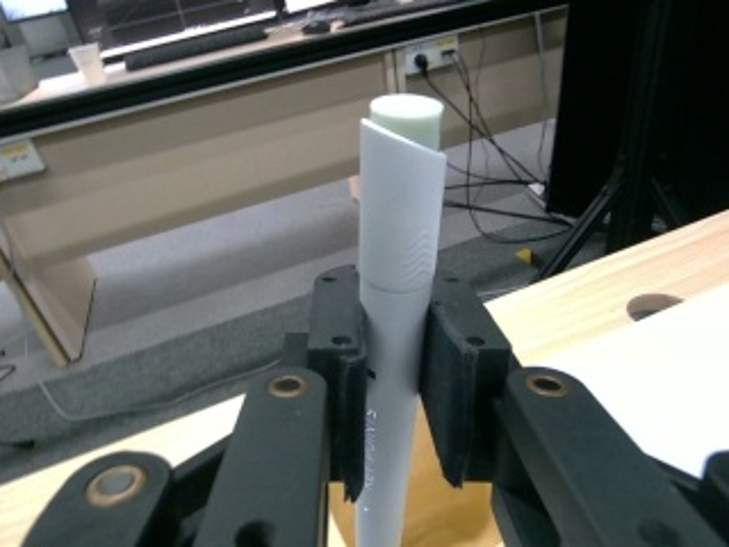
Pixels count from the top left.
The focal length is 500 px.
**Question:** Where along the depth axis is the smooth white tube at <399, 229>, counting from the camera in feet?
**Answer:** 0.3 feet

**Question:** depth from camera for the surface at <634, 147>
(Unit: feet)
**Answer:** 4.1 feet

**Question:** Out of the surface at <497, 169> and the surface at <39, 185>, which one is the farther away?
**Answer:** the surface at <497, 169>

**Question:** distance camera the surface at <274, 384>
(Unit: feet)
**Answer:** 0.2 feet

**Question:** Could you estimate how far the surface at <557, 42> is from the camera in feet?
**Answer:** 5.2 feet

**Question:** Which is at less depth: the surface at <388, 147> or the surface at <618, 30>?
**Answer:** the surface at <388, 147>

